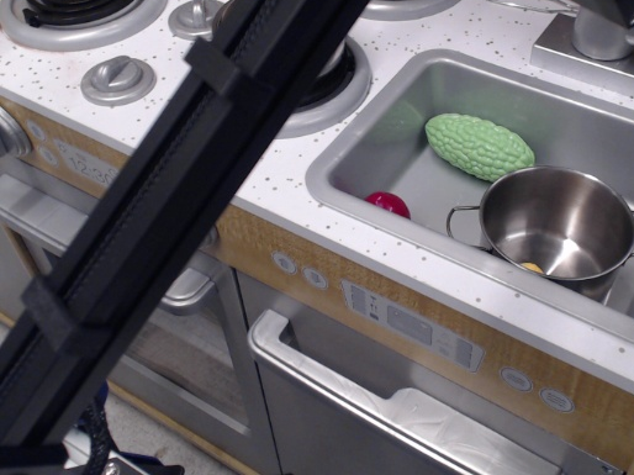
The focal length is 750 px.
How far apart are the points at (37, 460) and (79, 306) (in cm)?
4.5
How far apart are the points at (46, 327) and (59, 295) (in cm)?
0.9
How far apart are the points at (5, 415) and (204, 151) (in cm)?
8.3
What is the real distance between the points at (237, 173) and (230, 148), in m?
0.009
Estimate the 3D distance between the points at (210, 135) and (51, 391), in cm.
7.7
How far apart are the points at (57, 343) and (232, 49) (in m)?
0.08
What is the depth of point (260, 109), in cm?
18.6
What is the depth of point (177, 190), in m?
0.18
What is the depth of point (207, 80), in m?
0.18
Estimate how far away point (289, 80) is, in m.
0.19
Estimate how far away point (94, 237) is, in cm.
18.8
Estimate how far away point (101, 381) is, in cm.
19.9
